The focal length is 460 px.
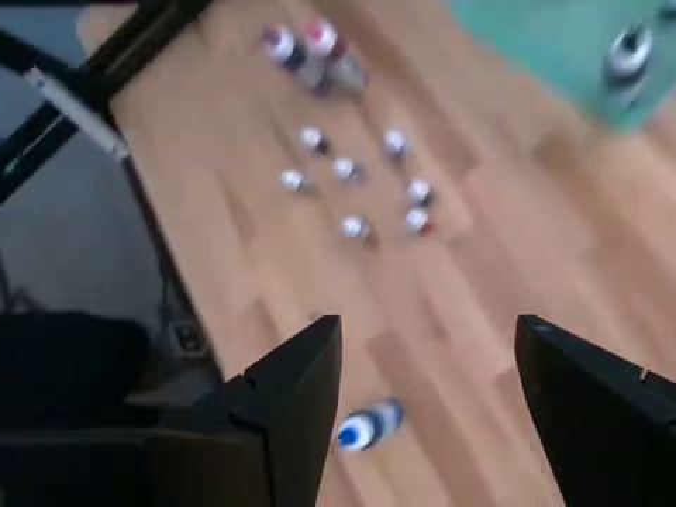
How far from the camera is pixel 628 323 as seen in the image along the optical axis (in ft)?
1.278

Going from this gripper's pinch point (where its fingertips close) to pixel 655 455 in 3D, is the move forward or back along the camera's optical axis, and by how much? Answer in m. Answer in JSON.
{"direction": "back", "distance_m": 0.053}

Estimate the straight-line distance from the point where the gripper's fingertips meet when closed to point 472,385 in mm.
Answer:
373

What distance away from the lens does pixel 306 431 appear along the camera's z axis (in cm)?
7.8

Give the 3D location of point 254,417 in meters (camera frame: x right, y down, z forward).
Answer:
(-0.011, 0.022, 0.062)

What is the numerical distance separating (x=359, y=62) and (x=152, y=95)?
340mm

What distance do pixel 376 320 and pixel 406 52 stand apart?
31.6 centimetres

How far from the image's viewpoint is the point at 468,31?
0.504 meters

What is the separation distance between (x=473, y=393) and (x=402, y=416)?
0.259 ft

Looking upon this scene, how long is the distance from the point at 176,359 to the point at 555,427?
0.538 metres

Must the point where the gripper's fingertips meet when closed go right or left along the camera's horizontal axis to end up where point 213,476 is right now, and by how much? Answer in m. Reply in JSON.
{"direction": "left", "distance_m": 0.035}

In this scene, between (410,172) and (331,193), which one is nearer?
(410,172)

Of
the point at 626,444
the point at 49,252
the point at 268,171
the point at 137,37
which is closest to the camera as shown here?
the point at 626,444

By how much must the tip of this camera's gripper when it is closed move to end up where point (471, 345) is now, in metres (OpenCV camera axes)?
(0.113, 0.075, 0.343)

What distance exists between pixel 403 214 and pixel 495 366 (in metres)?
0.188

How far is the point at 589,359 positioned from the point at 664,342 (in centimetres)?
39.3

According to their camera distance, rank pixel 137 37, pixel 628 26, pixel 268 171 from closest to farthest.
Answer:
pixel 628 26
pixel 268 171
pixel 137 37

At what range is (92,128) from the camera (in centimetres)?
71.3

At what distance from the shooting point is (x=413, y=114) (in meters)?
0.519

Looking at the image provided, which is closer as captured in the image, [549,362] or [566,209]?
[549,362]

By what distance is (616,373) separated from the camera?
6.9 cm

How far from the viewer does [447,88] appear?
1.657 feet

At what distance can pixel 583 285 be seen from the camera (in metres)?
0.411

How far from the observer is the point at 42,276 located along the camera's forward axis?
5.450 feet

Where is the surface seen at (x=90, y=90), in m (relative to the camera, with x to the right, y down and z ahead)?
(-0.368, -0.245, 0.724)

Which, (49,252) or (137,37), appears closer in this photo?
(137,37)

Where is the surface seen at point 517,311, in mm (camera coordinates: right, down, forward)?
(179, 58, 436)
